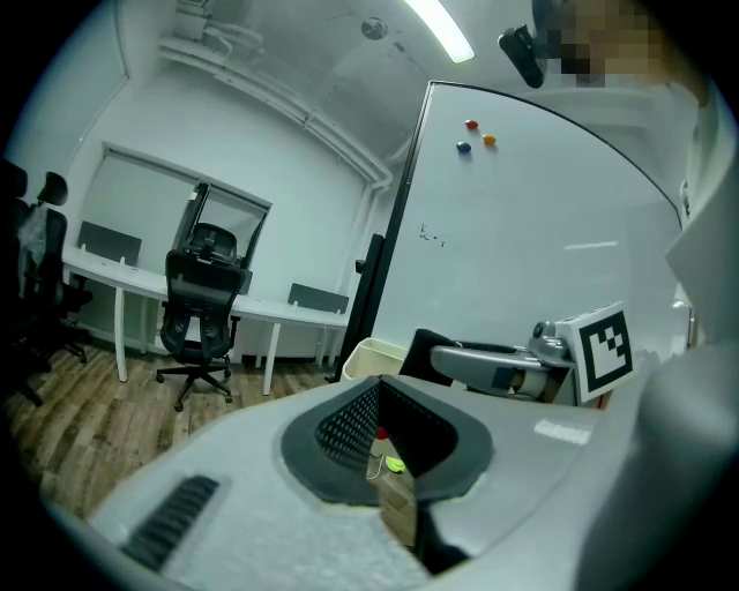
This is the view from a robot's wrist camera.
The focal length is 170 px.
Measured from the camera, is point (331,350) farther than the box at (366,351)?
a. Yes b. No
-> a. Yes
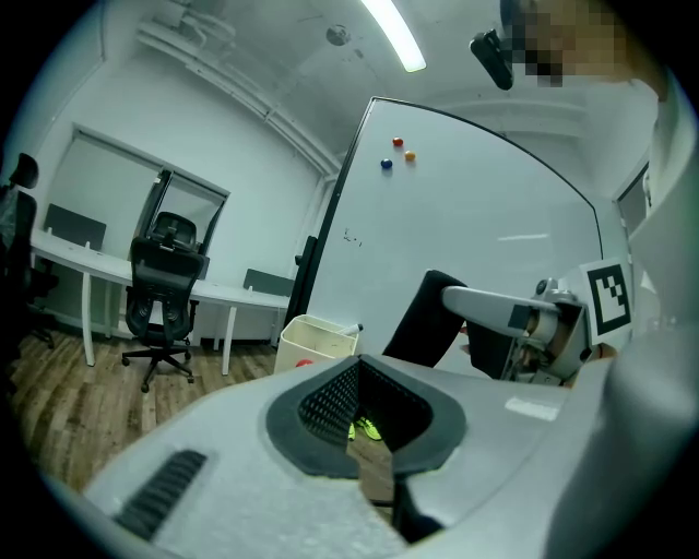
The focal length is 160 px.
Measured from the camera, is point (264,162) farther than point (199,312)?
a. No b. Yes
-> b. Yes
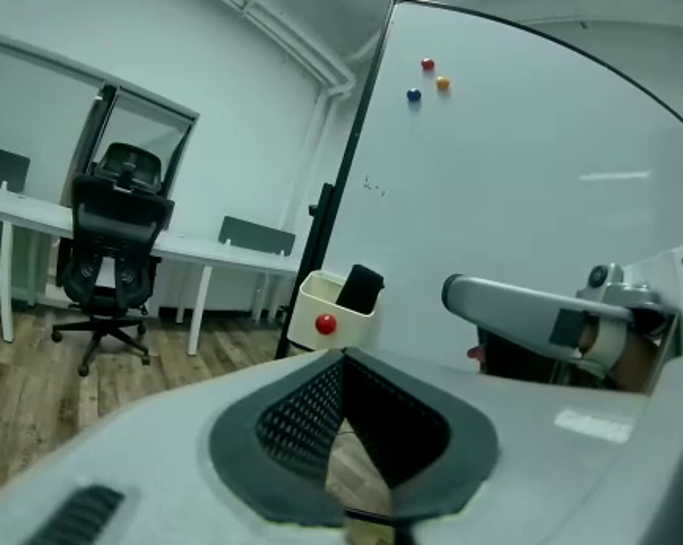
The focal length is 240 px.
Measured from the camera, is point (240,35) farther than the box at (317,300)?
a. No b. Yes
-> b. Yes
